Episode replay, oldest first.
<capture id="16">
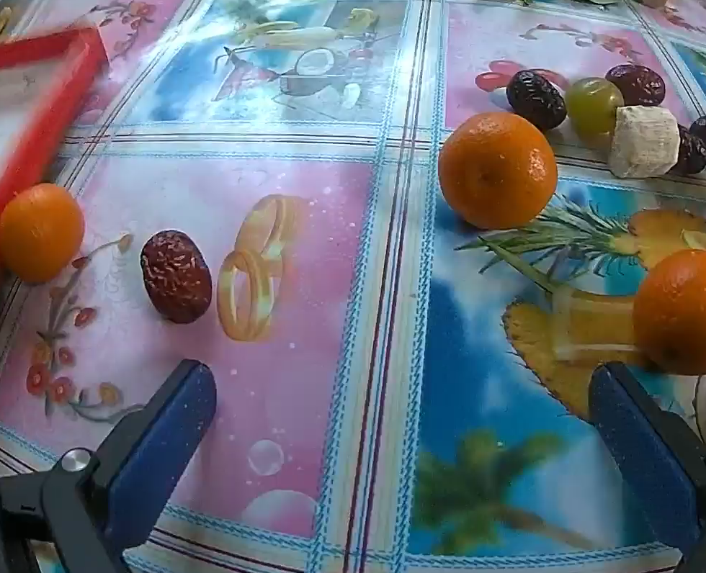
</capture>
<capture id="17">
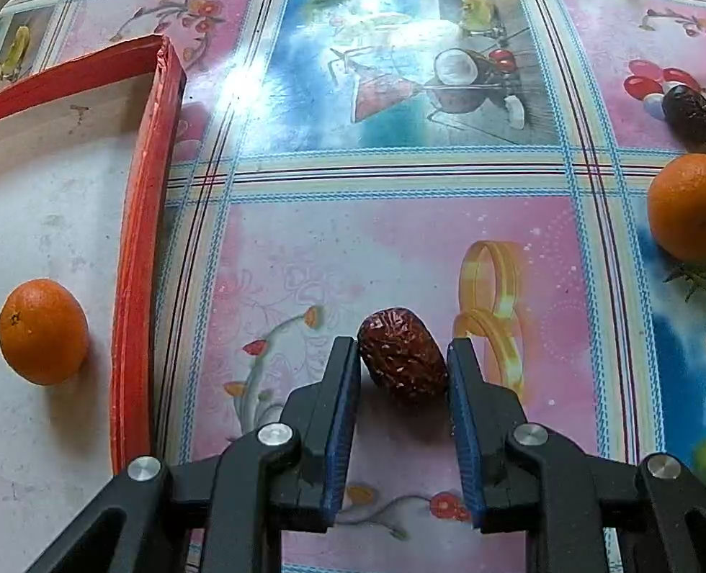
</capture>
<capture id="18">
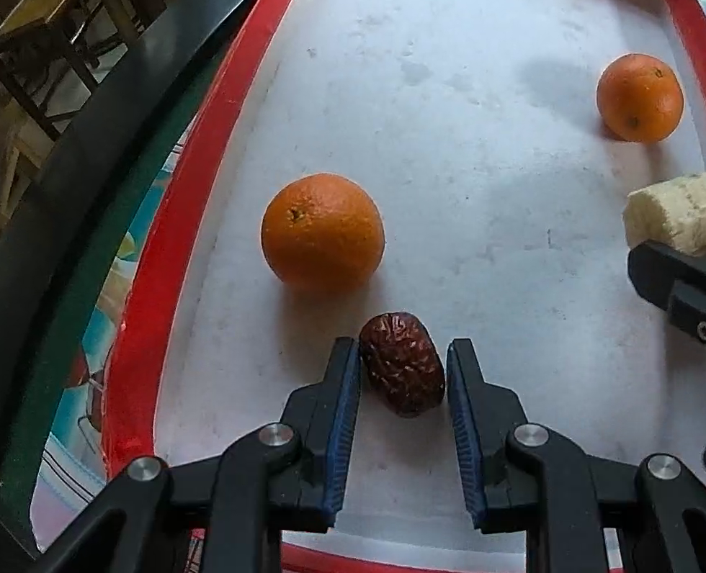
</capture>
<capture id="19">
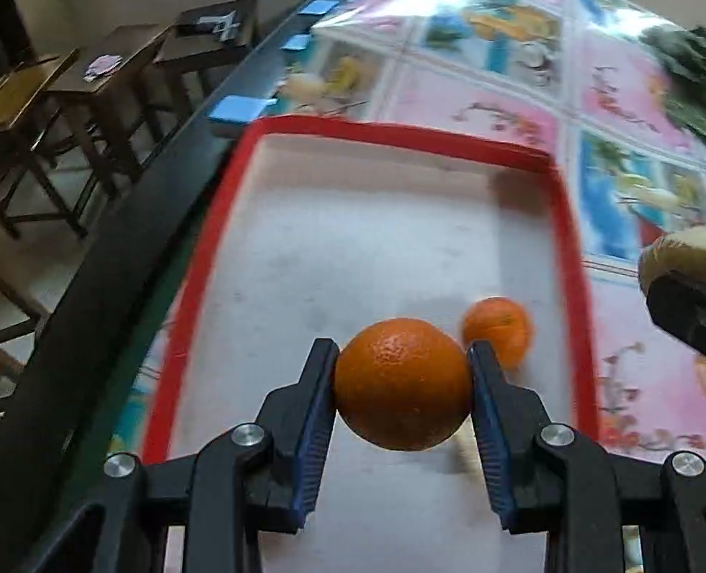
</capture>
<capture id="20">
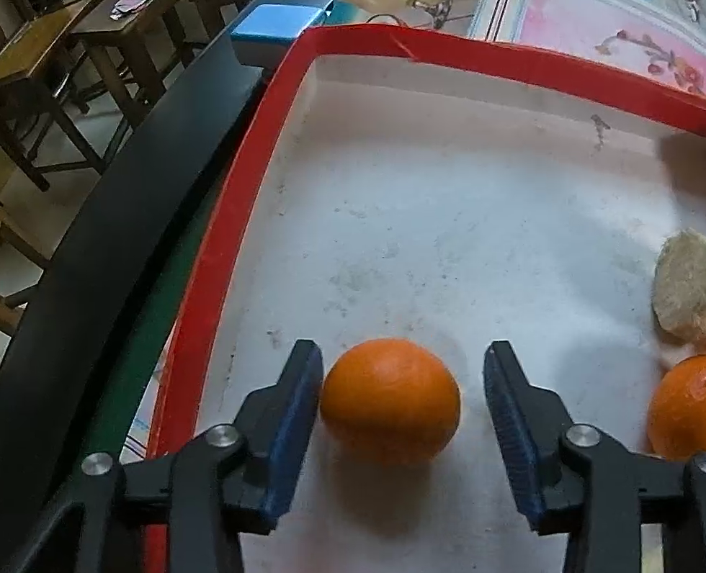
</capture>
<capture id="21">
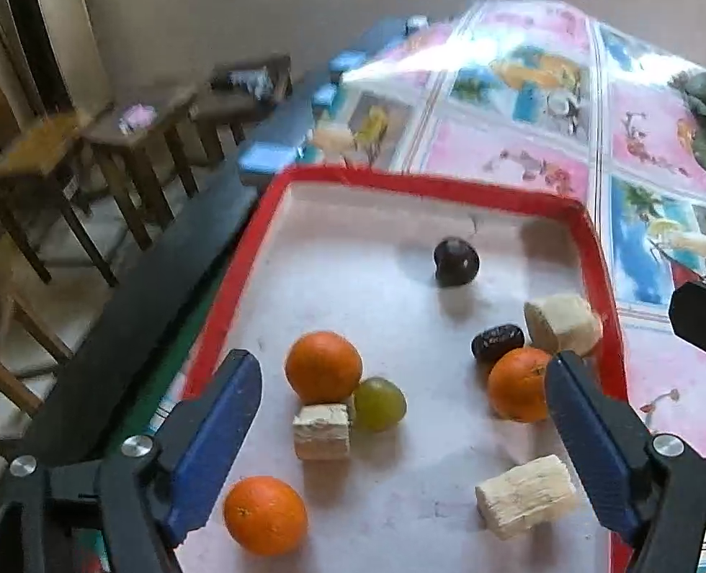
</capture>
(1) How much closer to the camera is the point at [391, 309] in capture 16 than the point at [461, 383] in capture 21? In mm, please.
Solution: 86 millimeters
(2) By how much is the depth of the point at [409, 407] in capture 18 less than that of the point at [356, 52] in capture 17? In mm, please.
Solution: 65 millimeters
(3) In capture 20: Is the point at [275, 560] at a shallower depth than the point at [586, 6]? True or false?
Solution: true
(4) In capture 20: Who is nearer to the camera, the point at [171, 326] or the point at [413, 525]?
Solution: the point at [413, 525]
